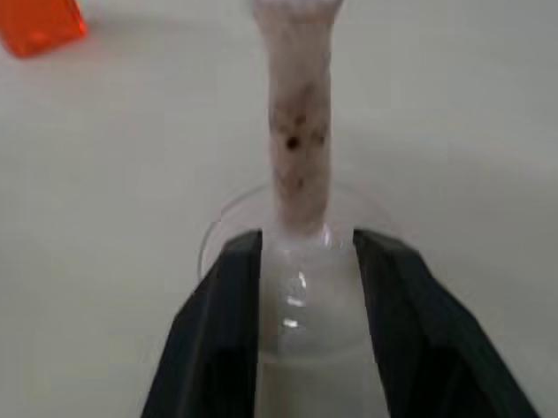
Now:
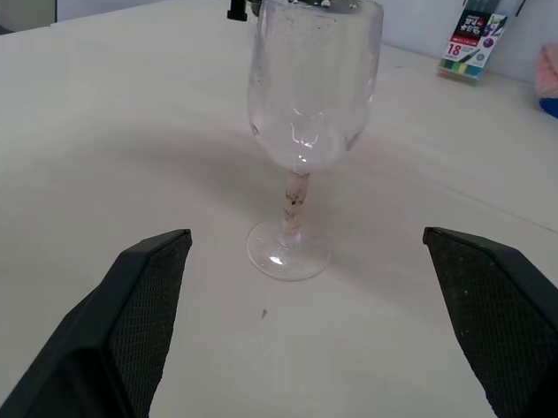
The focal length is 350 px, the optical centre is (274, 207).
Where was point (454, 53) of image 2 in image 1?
out of view
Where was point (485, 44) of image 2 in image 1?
out of view
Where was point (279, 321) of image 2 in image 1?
out of view
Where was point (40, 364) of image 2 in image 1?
on the gripper
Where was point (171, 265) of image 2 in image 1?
on the gripper
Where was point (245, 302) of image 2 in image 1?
out of view
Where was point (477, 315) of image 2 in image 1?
on the gripper
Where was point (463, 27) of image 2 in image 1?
out of view
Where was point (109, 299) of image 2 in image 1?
on the gripper
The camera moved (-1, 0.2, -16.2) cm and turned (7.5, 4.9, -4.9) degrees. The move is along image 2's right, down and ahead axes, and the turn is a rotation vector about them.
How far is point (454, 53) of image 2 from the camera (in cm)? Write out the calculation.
In image 1: out of view, so can't triangulate
Estimated depth ≈ 56.5 cm
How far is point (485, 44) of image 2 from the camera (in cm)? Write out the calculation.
In image 1: out of view, so can't triangulate
Estimated depth ≈ 54.3 cm
